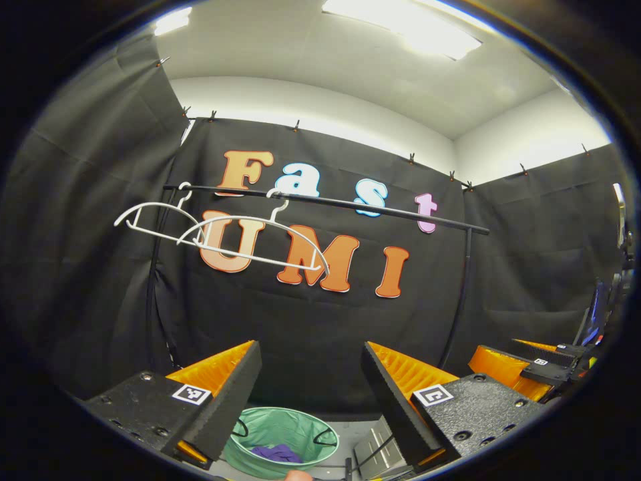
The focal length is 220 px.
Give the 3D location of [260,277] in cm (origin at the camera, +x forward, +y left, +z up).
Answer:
(93.3, 27.2, -19.2)

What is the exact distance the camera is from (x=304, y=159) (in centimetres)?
109.3

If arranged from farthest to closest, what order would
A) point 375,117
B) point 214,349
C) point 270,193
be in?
point 375,117 → point 214,349 → point 270,193

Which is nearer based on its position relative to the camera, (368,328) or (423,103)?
(368,328)

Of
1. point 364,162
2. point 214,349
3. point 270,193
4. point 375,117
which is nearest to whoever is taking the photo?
point 270,193

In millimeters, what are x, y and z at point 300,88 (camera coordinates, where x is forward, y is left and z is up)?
(1542, 175, 1649)

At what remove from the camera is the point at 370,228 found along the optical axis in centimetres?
105.3

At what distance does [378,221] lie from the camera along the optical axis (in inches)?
41.76

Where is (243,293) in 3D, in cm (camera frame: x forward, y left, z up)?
(91.0, 35.5, -27.7)

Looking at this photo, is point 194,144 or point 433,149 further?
point 433,149

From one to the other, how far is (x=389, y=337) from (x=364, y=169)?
3.409ft

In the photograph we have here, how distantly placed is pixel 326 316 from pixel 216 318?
20.90 inches

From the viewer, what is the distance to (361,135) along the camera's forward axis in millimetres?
1545

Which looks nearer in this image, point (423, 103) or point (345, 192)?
point (345, 192)

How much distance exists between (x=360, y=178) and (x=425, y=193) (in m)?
0.40

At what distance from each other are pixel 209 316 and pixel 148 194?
76.2cm

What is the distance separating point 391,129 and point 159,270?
208.3 centimetres

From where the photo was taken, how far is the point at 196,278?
2.932 ft

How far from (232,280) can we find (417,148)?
6.050 feet

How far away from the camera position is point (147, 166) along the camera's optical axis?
0.74 metres

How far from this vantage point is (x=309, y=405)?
0.84 metres

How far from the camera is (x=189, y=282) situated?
885 mm

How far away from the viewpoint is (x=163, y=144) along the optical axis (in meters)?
0.82
